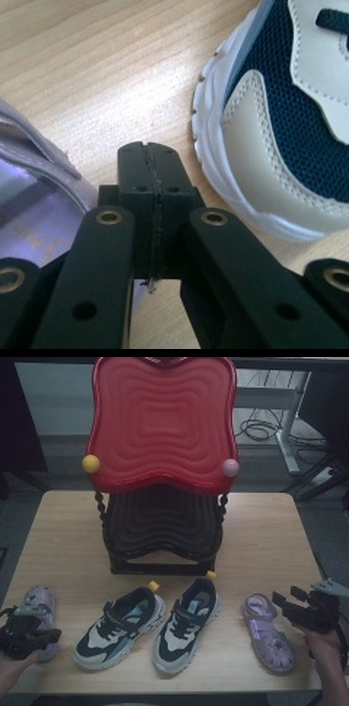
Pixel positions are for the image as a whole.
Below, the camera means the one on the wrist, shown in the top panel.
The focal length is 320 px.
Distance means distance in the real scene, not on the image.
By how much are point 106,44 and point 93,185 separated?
0.076 m

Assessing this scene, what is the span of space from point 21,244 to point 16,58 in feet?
0.302

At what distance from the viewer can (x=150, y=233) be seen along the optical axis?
8.6 centimetres

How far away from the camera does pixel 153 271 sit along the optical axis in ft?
0.284

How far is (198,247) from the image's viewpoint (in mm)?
74

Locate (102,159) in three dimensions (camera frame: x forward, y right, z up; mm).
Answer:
(148, -35, 7)

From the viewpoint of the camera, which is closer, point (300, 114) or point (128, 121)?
point (300, 114)

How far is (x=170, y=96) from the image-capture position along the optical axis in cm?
16.5

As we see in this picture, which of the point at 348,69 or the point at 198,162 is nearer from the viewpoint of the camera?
the point at 348,69

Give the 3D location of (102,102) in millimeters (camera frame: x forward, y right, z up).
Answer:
(154, -36, 36)

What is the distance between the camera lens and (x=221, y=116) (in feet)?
0.458

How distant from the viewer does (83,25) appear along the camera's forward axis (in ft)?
0.527

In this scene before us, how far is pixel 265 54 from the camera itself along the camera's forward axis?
129 millimetres

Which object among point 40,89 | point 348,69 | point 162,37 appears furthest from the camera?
point 162,37

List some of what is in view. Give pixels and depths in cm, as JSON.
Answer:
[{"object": "sneaker", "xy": [324, 109], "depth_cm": 12.4}]

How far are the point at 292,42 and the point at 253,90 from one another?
0.070ft

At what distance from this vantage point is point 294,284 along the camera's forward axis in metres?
0.060

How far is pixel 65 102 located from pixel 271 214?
105mm
